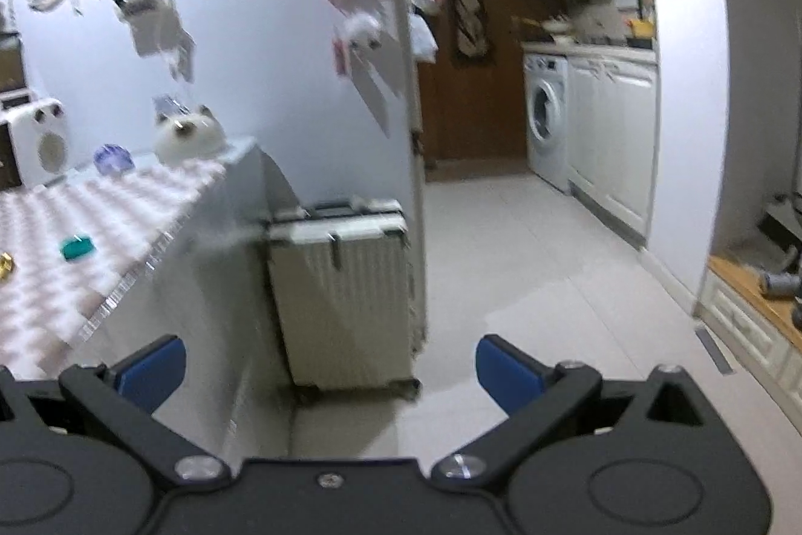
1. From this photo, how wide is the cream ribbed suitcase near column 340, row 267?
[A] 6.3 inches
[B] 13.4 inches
B
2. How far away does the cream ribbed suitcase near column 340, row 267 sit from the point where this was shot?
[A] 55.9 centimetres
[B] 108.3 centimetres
B
